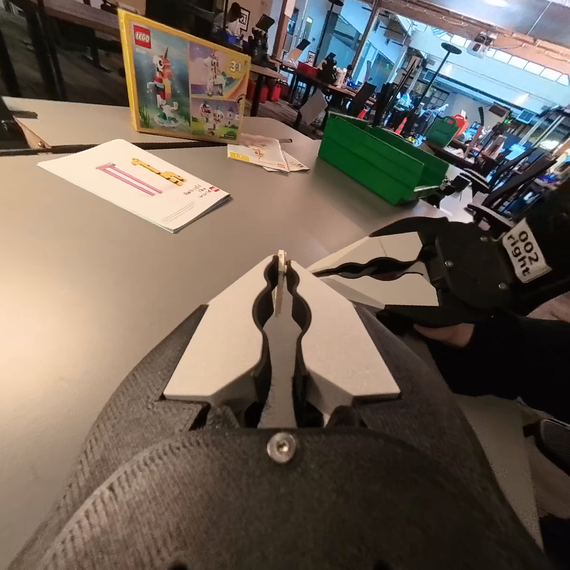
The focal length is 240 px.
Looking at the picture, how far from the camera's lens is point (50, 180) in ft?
0.84

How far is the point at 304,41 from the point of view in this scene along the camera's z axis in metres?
4.93

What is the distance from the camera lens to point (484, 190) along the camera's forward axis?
1875 mm

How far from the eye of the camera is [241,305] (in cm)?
9.6

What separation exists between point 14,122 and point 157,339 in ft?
1.28

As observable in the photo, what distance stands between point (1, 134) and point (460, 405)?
0.61m

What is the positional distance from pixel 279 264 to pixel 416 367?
91 millimetres

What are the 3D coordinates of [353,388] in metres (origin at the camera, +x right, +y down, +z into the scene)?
(0.019, 0.029, 0.066)

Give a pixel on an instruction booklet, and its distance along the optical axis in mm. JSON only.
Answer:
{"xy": [139, 185], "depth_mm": 297}

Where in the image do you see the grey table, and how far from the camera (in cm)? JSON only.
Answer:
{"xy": [92, 293], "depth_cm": 18.5}

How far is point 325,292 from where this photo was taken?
4.07 inches

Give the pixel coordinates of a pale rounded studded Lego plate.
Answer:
(280, 283)

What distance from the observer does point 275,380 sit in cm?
18.4

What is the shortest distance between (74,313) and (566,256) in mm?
314

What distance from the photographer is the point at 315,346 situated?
0.259ft

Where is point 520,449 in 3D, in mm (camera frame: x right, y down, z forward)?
(206, 144, 209)

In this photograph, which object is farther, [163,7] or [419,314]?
[163,7]

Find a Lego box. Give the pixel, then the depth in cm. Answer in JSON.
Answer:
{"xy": [185, 83], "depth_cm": 39.4}

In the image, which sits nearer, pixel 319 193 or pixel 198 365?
pixel 198 365

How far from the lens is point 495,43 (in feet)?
14.62
